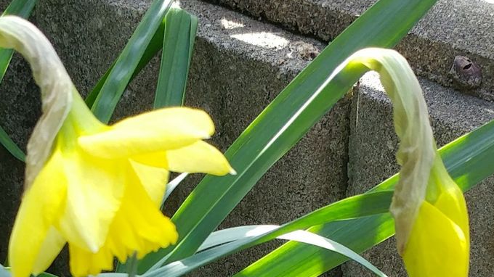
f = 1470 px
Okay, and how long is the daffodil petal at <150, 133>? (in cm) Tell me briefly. Probably 3 centimeters.
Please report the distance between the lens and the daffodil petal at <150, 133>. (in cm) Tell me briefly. Close to 37 centimeters.
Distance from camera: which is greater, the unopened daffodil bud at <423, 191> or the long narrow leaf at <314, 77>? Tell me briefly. Looks like the long narrow leaf.
